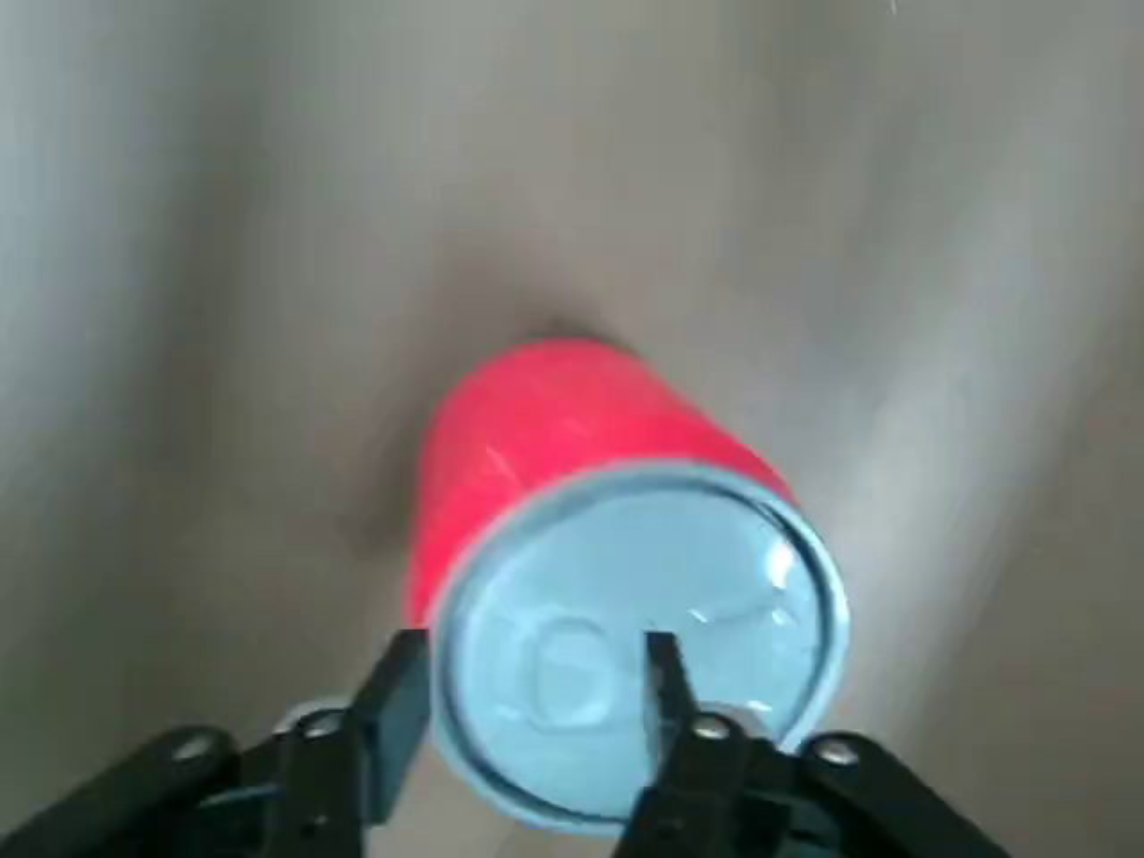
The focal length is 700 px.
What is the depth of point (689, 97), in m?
0.413
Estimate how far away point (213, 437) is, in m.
0.424
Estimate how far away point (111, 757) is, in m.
0.473
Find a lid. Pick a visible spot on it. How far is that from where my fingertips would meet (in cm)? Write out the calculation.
Where the fingertips would meet: pixel (538, 664), depth ≈ 15.6 cm
Lid: pixel (692, 553), depth ≈ 26.7 cm
Ahead = object depth − fingertip depth = 26.7 − 15.6 = 11.1 cm
Right of the fingertips ≈ 5.3 cm
Down from the fingertips ≈ -0.7 cm
Straight-line distance = √(ahead² + right² + down²) = √(11.1² + 5.3² + (-0.7)²) = 12.3 cm
